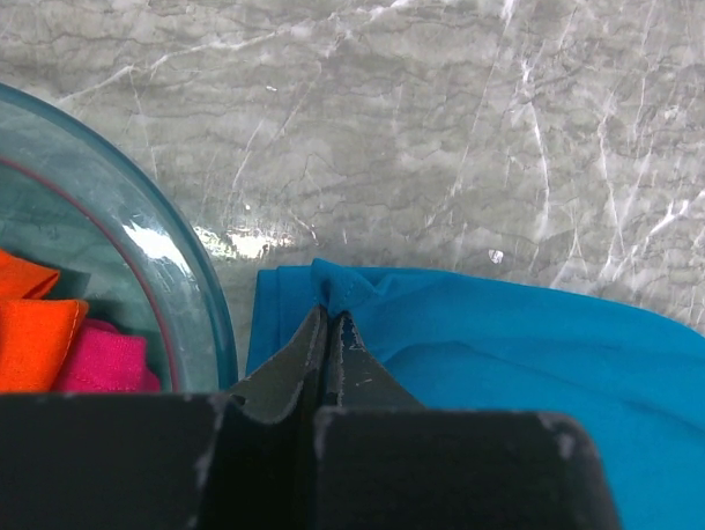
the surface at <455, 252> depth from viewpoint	205 mm.
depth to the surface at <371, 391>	82 mm.
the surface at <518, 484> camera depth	30 mm.
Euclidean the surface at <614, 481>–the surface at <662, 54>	211 mm.
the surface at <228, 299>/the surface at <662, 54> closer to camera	The surface at <228, 299>.
